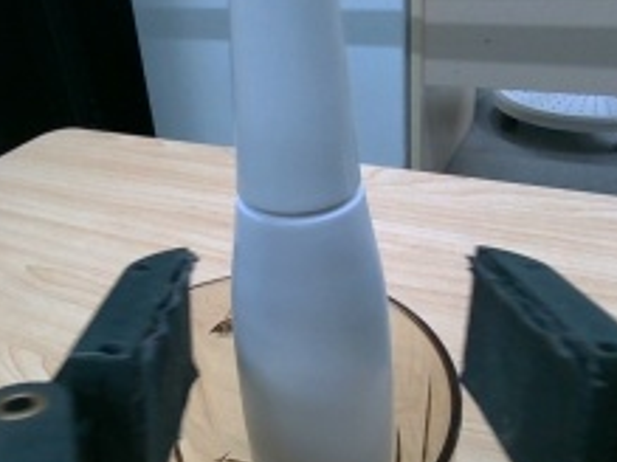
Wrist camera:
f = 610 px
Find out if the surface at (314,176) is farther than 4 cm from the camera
Yes
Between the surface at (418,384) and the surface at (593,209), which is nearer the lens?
The surface at (418,384)
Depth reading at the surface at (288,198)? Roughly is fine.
9 cm
